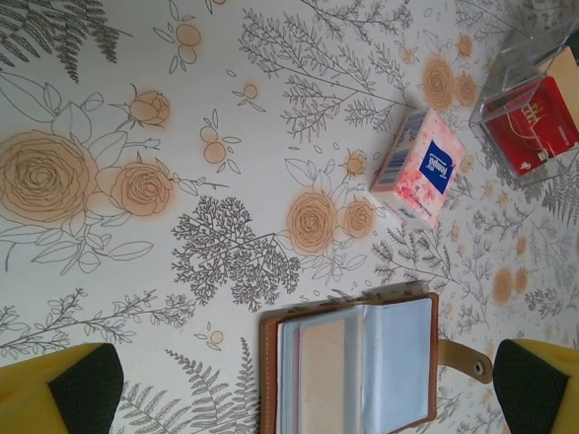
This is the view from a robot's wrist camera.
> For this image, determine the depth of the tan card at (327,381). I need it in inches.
Close to 10 in.
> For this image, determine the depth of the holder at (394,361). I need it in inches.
Close to 11 in.
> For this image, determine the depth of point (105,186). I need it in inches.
Close to 7 in.
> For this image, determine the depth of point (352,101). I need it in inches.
Close to 10 in.
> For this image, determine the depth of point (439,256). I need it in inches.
Close to 13 in.
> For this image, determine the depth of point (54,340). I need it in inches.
Close to 7 in.
